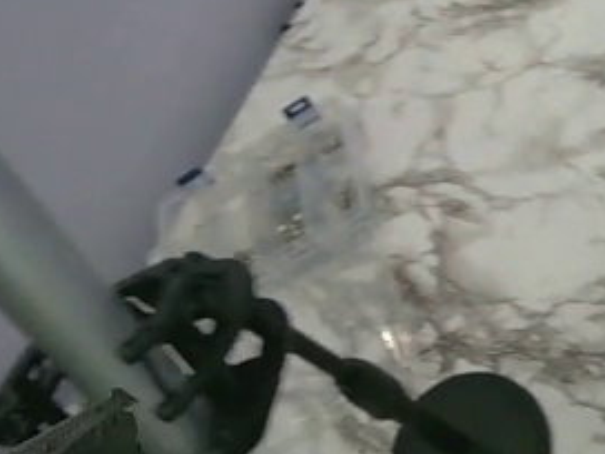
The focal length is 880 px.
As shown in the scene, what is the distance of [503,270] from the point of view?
1.992ft

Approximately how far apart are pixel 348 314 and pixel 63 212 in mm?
312

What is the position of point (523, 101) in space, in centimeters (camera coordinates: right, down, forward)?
(17.3, -9.8, 67.8)

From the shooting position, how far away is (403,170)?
28.25 inches

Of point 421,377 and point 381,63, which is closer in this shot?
point 421,377

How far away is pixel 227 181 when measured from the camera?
822 mm

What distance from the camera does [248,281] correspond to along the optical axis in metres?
0.307

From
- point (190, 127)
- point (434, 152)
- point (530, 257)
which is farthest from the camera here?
point (190, 127)

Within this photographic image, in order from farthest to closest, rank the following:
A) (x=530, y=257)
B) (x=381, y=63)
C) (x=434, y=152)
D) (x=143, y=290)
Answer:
(x=381, y=63), (x=434, y=152), (x=530, y=257), (x=143, y=290)

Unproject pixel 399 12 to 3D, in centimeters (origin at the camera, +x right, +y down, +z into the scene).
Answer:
(9.2, -19.9, 82.6)

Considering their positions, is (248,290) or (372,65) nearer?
(248,290)

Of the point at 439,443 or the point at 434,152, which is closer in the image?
the point at 439,443

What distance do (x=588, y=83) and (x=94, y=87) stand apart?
447 millimetres

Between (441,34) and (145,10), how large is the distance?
0.285m

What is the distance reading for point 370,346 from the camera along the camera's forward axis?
2.117 ft

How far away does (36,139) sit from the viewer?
81.3cm

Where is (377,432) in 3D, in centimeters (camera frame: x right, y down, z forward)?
(5.2, 14.4, 60.2)

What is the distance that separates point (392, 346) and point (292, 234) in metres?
0.155

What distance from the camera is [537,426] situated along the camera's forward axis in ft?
1.705

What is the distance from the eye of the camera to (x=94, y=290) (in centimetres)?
30.4

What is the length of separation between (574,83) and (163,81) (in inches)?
16.25

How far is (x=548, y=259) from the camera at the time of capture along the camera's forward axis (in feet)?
1.933

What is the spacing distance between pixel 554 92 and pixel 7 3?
18.10 inches
